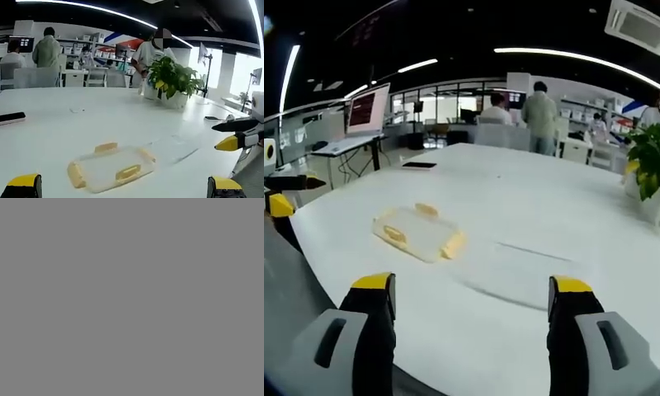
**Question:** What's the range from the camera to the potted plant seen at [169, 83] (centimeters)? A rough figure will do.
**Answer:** 87 centimeters

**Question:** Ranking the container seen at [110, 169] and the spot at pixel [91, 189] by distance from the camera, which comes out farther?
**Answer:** The container seen at [110, 169]

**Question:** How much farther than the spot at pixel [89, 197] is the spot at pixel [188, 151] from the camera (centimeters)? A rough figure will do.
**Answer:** 21 centimeters

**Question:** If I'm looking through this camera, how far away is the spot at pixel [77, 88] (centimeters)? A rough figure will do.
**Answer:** 111 centimeters

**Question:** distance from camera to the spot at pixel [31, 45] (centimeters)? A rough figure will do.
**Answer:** 249 centimeters

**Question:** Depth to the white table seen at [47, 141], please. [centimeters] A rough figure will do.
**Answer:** 33 centimeters

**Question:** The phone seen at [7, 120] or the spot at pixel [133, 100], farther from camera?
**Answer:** The spot at pixel [133, 100]

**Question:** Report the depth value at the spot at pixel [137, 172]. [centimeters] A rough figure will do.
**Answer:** 27 centimeters

